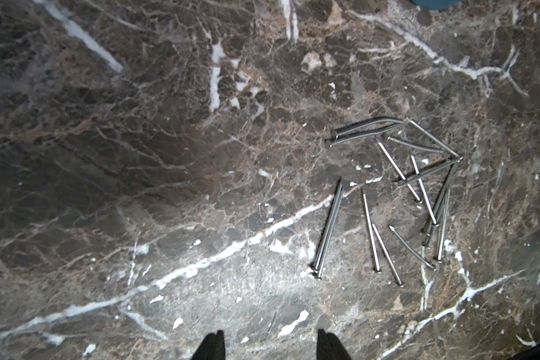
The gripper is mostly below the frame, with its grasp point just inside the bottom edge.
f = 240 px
which way to nudge the arm for the nail at (x=380, y=241), left or right
a) right
b) left
a)
Advance the TCP 300mm along its approach direction: would it remain short of the nail at (x=380, y=241)?
a) No
b) Yes
a)
